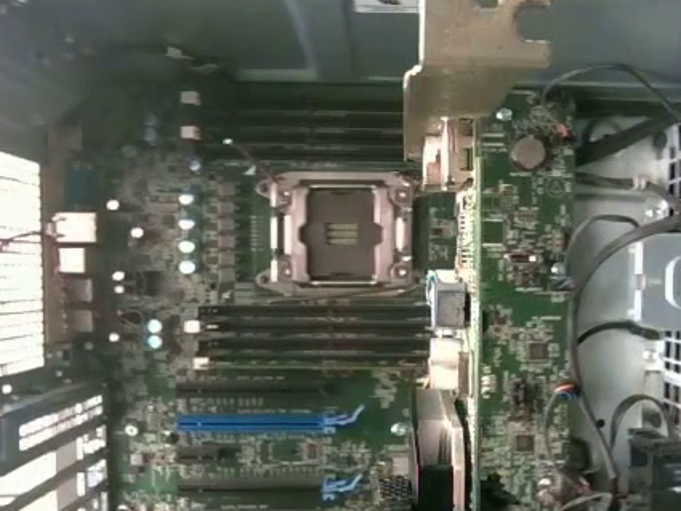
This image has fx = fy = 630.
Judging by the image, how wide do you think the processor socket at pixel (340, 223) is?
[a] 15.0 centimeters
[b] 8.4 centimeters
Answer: b
